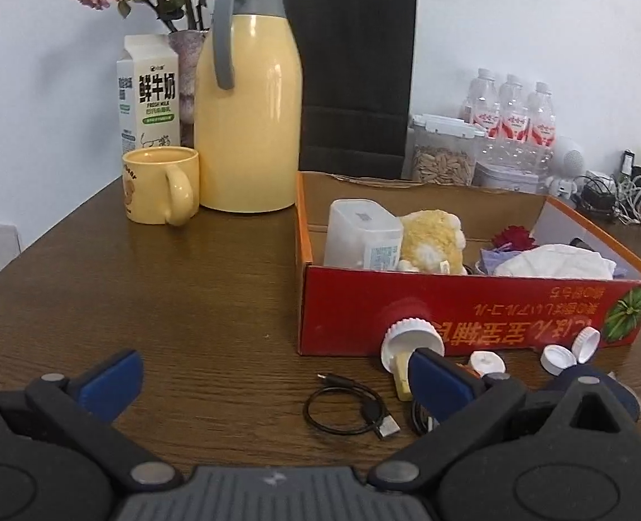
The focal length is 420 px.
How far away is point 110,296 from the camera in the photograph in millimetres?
325

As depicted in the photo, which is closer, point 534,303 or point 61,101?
point 534,303

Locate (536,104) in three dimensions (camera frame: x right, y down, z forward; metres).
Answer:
(0.422, -0.292, 0.681)

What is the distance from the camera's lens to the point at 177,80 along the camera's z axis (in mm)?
541

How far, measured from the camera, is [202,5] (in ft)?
1.677

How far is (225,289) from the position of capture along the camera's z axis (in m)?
0.357

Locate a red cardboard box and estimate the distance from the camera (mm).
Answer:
(475, 306), 272 mm

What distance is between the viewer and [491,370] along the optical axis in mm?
271

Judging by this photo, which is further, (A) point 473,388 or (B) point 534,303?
(B) point 534,303

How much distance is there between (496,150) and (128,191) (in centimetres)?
61.0

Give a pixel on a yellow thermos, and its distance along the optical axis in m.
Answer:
(251, 111), 0.464 m

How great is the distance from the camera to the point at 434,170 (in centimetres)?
63.0

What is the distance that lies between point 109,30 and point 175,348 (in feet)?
2.186

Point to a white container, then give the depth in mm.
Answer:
(363, 234), 288 mm

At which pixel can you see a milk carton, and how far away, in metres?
(148, 94), 0.516 metres

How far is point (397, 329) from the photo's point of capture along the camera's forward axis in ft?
0.865

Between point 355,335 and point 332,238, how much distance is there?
82mm

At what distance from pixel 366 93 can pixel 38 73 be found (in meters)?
0.653

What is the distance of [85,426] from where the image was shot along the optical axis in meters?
0.068

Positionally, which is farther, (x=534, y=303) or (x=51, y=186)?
(x=51, y=186)

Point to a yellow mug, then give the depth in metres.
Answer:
[162,186], 0.440 metres

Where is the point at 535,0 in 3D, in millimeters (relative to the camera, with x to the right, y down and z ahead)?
(433, -492, 614)
